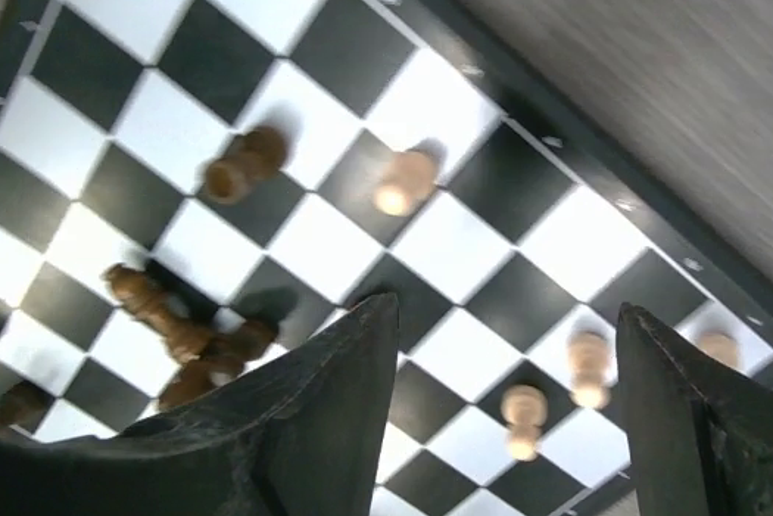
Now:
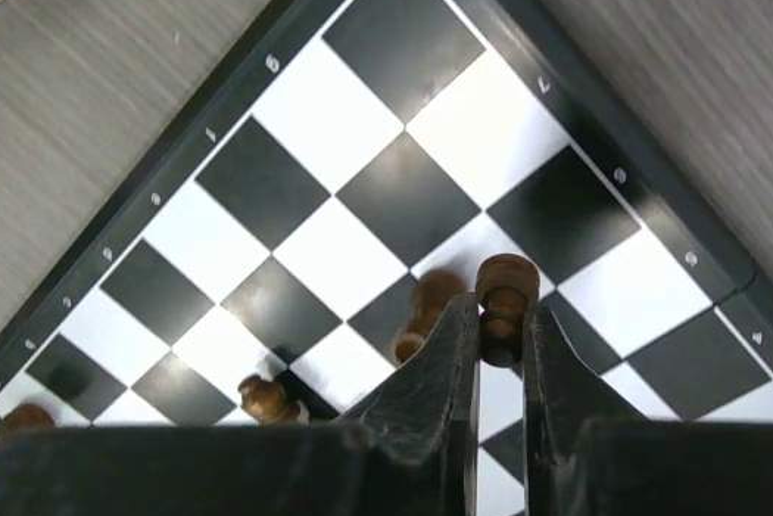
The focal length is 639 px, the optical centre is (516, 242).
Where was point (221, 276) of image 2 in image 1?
[70, 171]
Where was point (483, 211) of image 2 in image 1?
[281, 58]
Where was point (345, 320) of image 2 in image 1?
[190, 196]
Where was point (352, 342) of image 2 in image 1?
[201, 217]
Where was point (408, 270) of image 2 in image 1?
[230, 127]
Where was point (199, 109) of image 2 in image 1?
[18, 3]
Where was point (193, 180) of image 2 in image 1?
[27, 76]
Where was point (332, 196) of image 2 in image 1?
[146, 69]
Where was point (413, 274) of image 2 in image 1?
[235, 131]
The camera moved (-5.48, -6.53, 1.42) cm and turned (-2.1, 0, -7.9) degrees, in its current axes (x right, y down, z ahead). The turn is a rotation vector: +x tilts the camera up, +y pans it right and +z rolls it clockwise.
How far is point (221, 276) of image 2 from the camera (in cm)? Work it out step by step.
In image 1: (70, 171)
Lens distortion: small
With the camera's turn undone = (70, 171) rotated by (2.1, 0, 7.9) degrees = (83, 86)
Disparity in y = 86 - 276 = -190 px
Pixels from centre = 86 - 242 = -156 px
Depth = (focal length * move down - pixels from centre * move ahead) / disparity = (639 * (-6.53) - (-156) * 1.42) / (-190) = (-4172.67 - (-221.52)) / (-190) = -3951.15 / (-190) = 20.8 cm
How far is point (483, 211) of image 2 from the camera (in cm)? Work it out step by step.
In image 1: (281, 58)
Lens distortion: small
With the camera's turn undone = (281, 58) rotated by (2.1, 0, 7.9) degrees = (308, 1)
Disparity in y = 1 - 211 = -210 px
Pixels from centre = 1 - 242 = -241 px
Depth = (focal length * move down - pixels from centre * move ahead) / disparity = (639 * (-6.53) - (-241) * 1.42) / (-210) = (-4172.67 - (-342.22)) / (-210) = -3830.45 / (-210) = 18.2 cm
